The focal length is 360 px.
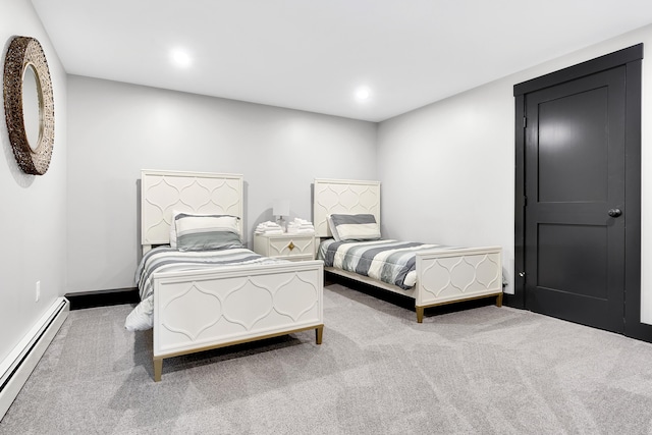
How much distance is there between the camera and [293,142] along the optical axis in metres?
5.02

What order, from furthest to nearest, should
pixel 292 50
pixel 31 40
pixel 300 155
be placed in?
pixel 300 155, pixel 292 50, pixel 31 40

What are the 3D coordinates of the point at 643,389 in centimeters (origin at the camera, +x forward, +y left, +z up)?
(202, -179, -97)

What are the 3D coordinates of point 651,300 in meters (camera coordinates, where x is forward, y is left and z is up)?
(2.75, -2.50, -0.63)

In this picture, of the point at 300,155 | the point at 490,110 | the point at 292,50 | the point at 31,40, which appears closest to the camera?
the point at 31,40

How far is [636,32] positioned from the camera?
2.84 m

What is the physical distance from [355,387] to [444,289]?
5.49ft

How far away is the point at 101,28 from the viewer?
283 centimetres

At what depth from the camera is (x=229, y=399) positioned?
1.90 m

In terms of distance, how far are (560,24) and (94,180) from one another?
4.60m

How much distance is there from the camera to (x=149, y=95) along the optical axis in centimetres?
411

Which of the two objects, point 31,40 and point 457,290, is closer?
point 31,40

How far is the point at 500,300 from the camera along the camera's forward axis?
3771mm

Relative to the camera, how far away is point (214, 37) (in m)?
2.96

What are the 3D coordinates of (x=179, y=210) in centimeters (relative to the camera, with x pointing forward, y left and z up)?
(415, 170, 8)

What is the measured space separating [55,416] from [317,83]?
141 inches

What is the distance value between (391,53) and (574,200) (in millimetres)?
2143

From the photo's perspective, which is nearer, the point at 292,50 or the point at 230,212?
the point at 292,50

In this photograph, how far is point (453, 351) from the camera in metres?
2.56

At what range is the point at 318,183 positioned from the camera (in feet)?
16.8

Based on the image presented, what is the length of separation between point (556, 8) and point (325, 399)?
3.04 metres

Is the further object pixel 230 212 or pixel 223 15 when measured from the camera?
pixel 230 212

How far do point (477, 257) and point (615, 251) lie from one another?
1084mm
